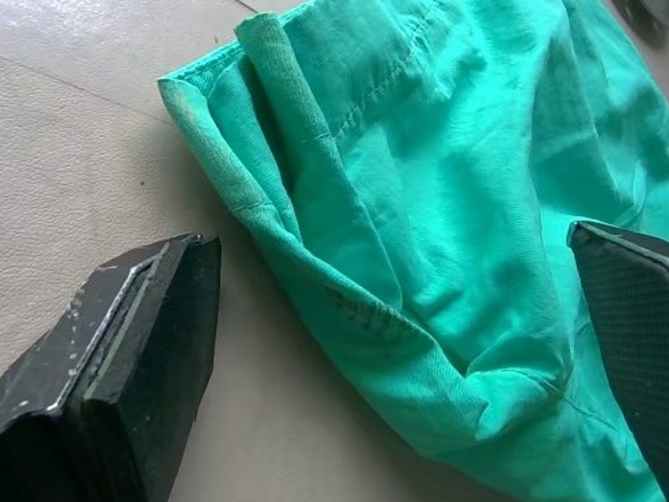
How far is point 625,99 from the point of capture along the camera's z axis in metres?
0.23

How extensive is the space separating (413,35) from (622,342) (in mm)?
97

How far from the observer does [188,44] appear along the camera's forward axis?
11.3cm

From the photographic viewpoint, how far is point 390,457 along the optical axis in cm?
11.8

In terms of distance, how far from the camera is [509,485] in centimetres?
11.8

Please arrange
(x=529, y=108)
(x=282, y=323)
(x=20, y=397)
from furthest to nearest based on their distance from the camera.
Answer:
1. (x=529, y=108)
2. (x=282, y=323)
3. (x=20, y=397)

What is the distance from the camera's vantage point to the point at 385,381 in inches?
3.89

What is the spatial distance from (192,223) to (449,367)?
0.185 feet

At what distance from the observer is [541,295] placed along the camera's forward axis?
0.12 meters

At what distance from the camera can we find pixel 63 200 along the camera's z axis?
0.09 metres

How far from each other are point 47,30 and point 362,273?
75mm

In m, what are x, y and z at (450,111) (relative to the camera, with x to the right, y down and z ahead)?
(0.032, -0.038, 0.141)

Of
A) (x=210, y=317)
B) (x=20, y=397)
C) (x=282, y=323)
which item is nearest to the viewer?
(x=20, y=397)

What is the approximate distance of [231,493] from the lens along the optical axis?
95 mm

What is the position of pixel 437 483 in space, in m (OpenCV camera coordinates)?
(0.024, 0.053, 0.122)

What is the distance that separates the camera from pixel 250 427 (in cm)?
10.0

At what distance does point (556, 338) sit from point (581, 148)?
9.0 centimetres

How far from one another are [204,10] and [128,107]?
34mm

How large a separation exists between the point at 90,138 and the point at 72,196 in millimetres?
12

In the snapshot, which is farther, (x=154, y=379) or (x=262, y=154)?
(x=262, y=154)

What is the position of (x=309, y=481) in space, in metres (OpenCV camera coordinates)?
(-0.005, 0.045, 0.106)

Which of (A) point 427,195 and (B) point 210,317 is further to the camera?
(A) point 427,195

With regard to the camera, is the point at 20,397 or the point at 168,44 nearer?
the point at 20,397
